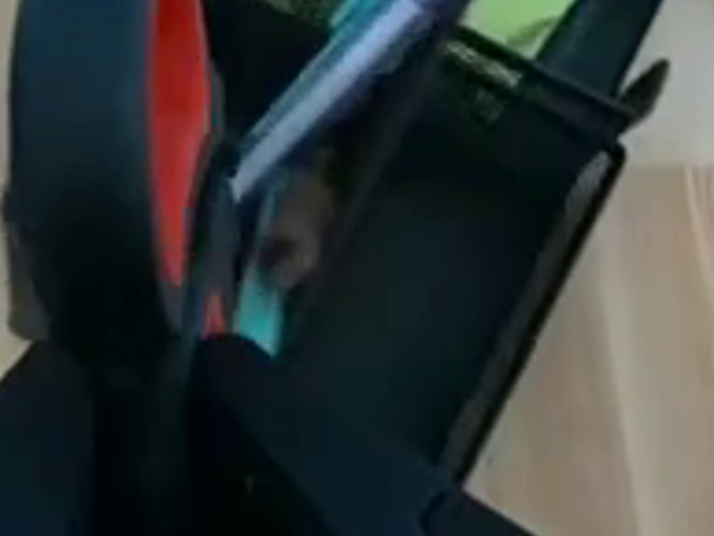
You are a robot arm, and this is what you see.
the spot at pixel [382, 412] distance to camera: 28.9 centimetres.
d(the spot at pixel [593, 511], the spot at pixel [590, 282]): 5.5 centimetres.
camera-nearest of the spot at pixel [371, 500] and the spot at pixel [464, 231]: The spot at pixel [371, 500].
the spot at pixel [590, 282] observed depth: 32.0 centimetres.
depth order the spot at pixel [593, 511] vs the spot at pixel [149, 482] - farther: The spot at pixel [593, 511].
